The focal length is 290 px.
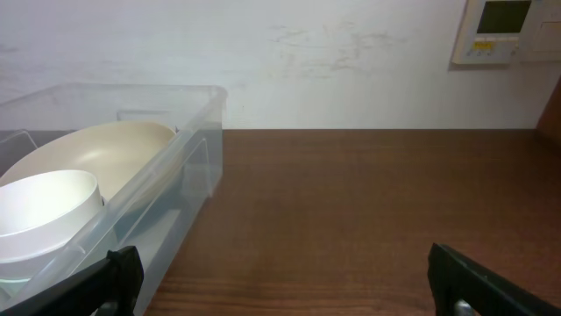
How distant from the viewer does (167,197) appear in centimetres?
26.6

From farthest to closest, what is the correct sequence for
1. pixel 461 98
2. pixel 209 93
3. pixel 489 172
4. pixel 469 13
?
1. pixel 461 98
2. pixel 469 13
3. pixel 489 172
4. pixel 209 93

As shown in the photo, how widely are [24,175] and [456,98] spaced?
742 millimetres

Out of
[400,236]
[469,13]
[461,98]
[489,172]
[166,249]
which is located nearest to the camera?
[166,249]

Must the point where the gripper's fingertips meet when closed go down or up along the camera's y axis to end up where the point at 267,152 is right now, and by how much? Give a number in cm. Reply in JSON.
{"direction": "up", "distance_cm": 4.3}

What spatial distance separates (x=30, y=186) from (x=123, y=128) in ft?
0.658

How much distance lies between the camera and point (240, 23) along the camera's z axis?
52.7 centimetres

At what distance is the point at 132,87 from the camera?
0.433 meters

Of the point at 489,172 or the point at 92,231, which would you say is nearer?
the point at 92,231

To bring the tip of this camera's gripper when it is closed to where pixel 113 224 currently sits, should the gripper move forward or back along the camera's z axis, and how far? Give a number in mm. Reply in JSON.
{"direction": "forward", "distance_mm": 85}

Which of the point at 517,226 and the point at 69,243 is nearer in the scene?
the point at 69,243

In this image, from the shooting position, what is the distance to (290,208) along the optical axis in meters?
0.389

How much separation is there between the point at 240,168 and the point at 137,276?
1.272 ft

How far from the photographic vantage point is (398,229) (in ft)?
1.154

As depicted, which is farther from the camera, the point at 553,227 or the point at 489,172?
the point at 489,172

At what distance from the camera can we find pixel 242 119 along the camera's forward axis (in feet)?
2.044

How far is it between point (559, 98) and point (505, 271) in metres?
0.490

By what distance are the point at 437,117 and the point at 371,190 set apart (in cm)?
31.0

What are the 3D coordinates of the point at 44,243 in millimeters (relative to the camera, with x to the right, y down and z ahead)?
(-179, 66, 215)

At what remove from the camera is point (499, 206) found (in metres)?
0.388

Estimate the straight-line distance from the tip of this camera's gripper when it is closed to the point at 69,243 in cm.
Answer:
12.4

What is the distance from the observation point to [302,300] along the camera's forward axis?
270 mm

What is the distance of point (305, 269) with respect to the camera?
0.301 m

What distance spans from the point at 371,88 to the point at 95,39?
1.815ft

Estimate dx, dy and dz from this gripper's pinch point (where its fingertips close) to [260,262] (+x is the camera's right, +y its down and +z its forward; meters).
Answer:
(-0.019, 0.080, 0.215)

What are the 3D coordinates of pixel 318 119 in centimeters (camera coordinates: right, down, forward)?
(8.9, -8.1, 62.0)

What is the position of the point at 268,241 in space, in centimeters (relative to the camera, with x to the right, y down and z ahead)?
(-1.1, 10.0, 33.6)
